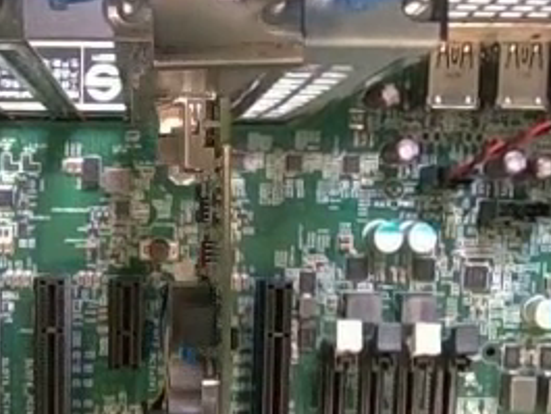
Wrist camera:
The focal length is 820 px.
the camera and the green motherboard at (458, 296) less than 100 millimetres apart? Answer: no
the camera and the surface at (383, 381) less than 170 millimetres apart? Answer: no
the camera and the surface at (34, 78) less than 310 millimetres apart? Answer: yes
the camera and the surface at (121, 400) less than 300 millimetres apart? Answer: yes
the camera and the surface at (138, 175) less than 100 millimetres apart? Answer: no
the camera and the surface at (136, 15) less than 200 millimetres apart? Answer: yes
